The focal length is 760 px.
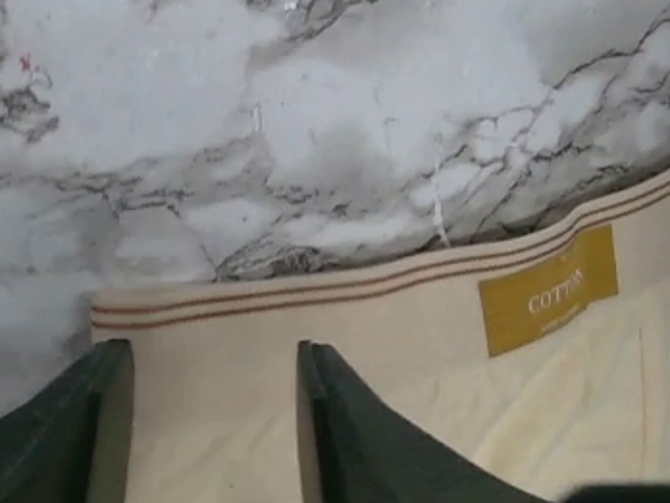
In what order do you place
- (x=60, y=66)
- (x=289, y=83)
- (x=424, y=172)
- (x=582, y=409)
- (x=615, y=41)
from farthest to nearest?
(x=582, y=409) → (x=615, y=41) → (x=424, y=172) → (x=289, y=83) → (x=60, y=66)

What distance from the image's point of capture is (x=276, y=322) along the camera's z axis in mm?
198

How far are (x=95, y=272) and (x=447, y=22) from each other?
116 millimetres

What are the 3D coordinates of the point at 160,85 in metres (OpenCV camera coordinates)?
(-0.041, -0.038, 0.173)

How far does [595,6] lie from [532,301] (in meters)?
0.092

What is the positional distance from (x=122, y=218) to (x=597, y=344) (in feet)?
0.555

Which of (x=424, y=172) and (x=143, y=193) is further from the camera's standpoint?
(x=424, y=172)

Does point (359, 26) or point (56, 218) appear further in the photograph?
point (359, 26)

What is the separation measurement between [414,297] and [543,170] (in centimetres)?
6.3

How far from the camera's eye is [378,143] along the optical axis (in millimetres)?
206

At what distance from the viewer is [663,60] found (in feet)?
0.845

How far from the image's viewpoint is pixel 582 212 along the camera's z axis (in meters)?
0.237

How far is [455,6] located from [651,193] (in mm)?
90

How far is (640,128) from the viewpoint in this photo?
0.846ft

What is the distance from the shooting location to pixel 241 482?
202 millimetres

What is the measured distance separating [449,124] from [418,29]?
1.09 inches

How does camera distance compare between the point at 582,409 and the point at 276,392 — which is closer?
the point at 276,392

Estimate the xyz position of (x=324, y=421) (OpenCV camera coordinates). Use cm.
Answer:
(-0.2, 2.3, 10.2)

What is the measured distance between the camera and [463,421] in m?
0.238

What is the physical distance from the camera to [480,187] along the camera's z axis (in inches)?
8.94

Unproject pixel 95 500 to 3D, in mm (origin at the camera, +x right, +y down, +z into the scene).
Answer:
(-34, 36, 104)

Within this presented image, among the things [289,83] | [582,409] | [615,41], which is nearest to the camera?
[289,83]

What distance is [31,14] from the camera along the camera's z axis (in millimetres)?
155
